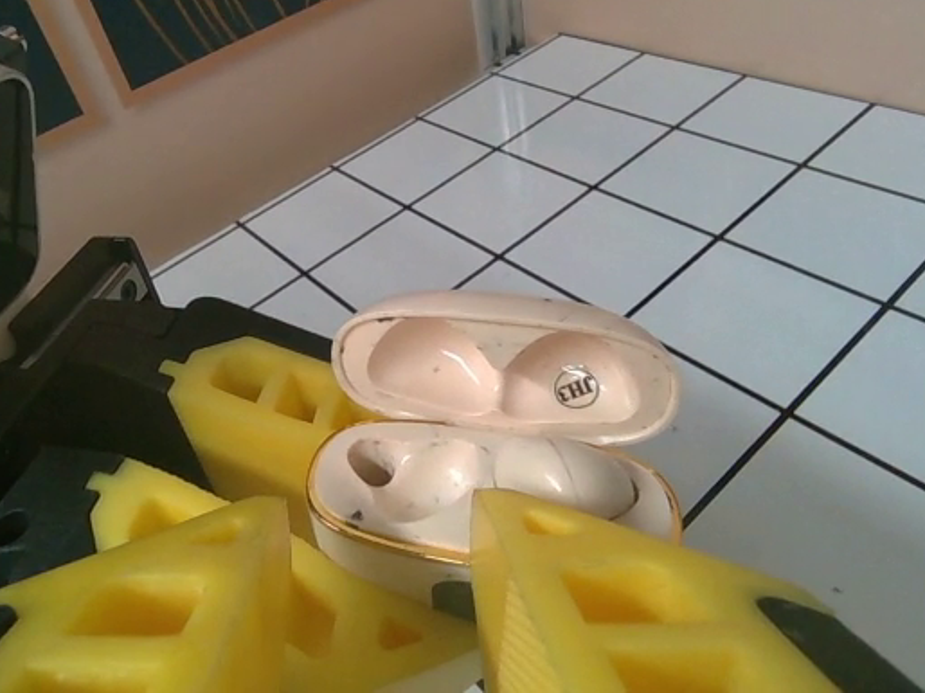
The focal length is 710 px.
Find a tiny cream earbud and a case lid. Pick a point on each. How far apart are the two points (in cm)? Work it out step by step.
Tiny cream earbud: at (567, 472), depth ≈ 9.9 cm
Case lid: at (463, 359), depth ≈ 11.5 cm
Offset across the image ≈ 1.9 cm
Depth offset = 11.5 − 9.9 = 1.6 cm
Straight-line distance = √(offset across the image² + depth offset²) = √(1.9² + 1.6²) = 2.5 cm
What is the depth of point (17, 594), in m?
0.066
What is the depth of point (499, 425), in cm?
11.2
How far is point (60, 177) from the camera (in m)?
0.573
